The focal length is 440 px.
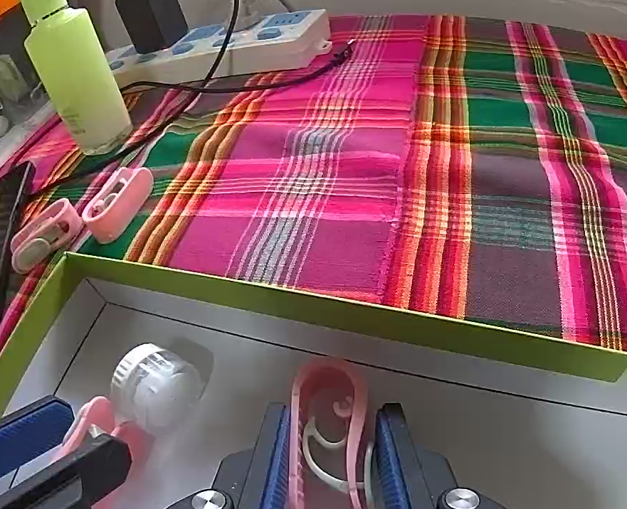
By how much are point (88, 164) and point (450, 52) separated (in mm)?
279

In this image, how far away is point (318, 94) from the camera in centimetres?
27.0

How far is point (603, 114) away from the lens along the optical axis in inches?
8.59

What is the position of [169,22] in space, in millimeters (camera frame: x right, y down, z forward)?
(-130, -214, 344)

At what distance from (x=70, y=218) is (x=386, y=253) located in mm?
180

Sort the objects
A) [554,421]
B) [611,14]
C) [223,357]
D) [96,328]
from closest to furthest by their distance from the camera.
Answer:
[554,421], [223,357], [96,328], [611,14]

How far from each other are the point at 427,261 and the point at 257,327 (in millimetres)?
70

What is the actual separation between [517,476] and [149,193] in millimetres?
225

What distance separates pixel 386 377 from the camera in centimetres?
13.6

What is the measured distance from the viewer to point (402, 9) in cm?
42.5

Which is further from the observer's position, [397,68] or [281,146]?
[397,68]

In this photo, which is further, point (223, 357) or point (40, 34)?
point (40, 34)

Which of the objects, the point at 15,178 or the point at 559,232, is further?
the point at 15,178

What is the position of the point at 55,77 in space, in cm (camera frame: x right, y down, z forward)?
(-17.6, -12.7, 24.7)

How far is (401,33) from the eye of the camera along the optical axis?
332mm

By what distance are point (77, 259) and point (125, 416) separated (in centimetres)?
7.1

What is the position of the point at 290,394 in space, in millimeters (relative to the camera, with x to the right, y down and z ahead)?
(-8, 46, 140)

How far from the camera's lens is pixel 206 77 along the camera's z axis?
0.981 feet

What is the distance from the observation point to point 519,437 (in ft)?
0.372

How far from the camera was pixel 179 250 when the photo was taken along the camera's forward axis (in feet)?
0.653

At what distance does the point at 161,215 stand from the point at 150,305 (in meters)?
0.067

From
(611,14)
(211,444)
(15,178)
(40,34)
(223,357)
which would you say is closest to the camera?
(211,444)

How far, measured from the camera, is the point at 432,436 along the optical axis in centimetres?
12.1
